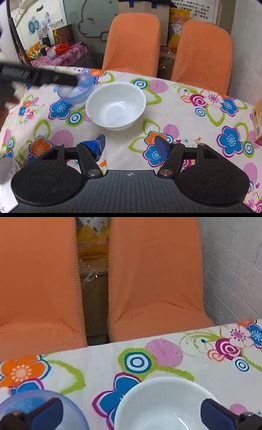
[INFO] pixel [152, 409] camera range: 0.233 meters
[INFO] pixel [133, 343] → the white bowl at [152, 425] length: 0.133 meters
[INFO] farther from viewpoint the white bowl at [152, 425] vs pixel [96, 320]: Pixel [96, 320]
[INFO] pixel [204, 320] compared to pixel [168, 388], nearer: Pixel [168, 388]
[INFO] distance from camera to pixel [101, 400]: 0.251 meters
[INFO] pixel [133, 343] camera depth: 0.331 meters
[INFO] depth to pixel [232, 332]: 0.391 meters
